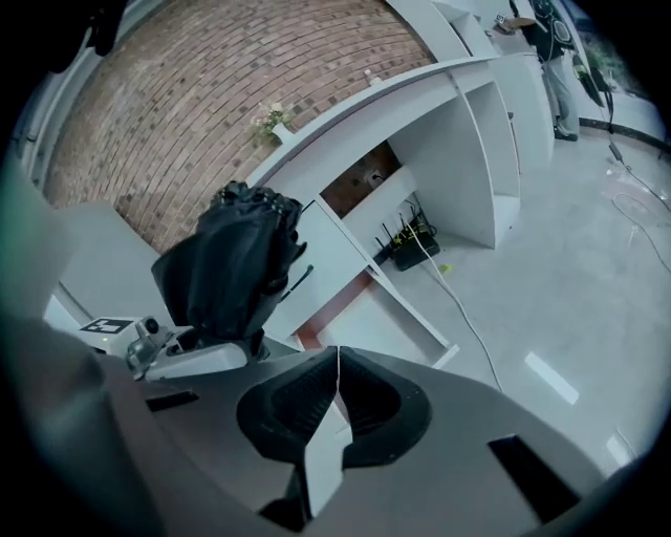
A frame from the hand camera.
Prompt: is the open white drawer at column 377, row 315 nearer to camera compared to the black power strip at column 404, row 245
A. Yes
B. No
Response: A

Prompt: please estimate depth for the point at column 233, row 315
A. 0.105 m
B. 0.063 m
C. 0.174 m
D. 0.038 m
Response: A

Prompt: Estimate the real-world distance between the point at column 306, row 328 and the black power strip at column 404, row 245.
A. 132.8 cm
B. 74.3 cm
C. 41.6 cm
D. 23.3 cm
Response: B

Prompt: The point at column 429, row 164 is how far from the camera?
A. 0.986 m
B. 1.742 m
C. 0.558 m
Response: C

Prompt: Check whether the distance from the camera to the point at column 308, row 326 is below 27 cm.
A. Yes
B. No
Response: B

